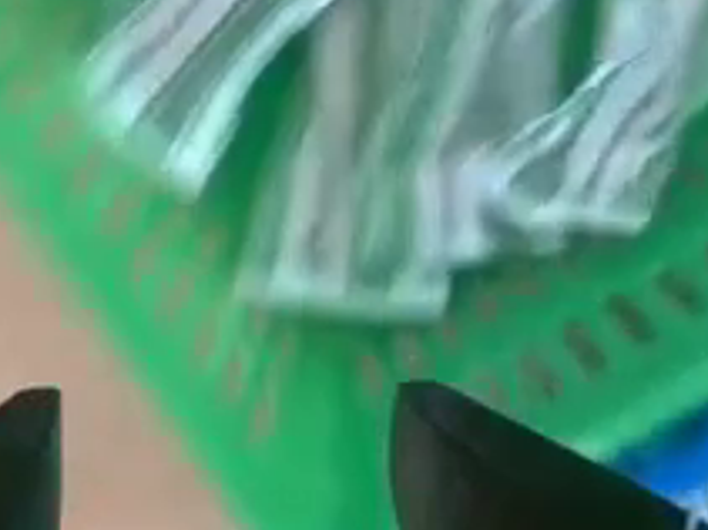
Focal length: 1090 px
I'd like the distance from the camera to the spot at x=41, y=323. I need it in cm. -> roughly 18.5 cm
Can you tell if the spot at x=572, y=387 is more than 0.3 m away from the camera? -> no
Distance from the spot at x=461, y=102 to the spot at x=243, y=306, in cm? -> roughly 4.3 cm
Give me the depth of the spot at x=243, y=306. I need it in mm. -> roughly 163 mm
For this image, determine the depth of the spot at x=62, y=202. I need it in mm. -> roughly 129 mm
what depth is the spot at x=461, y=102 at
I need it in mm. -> roughly 160 mm
